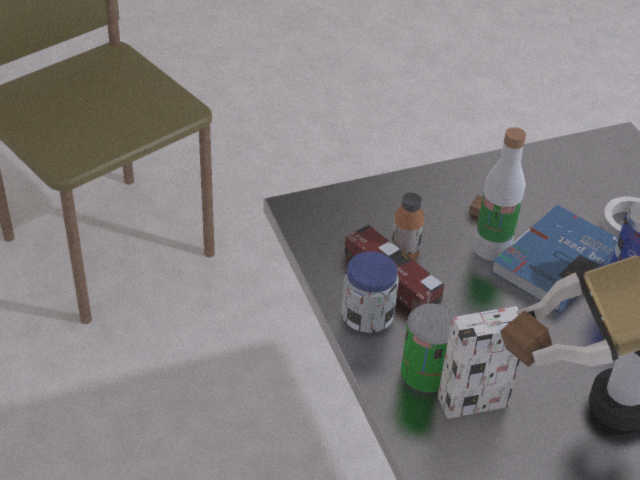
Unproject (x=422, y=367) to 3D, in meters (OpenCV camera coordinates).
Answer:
(0.140, 0.174, 1.472)

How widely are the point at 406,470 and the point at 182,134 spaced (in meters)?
1.302

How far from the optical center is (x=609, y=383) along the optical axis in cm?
147.3

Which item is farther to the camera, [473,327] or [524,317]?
[473,327]

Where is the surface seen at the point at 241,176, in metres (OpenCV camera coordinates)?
(-0.226, -0.183, 3.105)

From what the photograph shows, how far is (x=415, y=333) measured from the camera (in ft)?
4.738

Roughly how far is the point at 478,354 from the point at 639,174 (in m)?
0.659

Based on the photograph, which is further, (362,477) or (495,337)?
(362,477)

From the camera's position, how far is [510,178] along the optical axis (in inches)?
63.18

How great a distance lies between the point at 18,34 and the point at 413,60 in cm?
146.1

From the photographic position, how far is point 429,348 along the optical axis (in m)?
1.442

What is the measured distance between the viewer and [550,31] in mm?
3746

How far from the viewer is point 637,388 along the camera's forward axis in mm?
1437

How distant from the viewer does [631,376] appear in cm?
142.4

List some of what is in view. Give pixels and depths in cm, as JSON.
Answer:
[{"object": "bottle", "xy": [501, 199], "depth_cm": 162.3}]

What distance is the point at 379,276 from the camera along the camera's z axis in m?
1.532

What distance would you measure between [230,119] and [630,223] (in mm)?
1906

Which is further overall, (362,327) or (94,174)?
(94,174)
